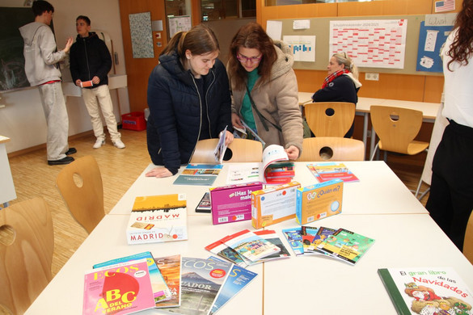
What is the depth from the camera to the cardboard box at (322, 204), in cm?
144.8
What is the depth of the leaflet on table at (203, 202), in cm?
159.3
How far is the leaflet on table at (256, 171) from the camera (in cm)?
184.8
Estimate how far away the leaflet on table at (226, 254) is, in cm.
126.0
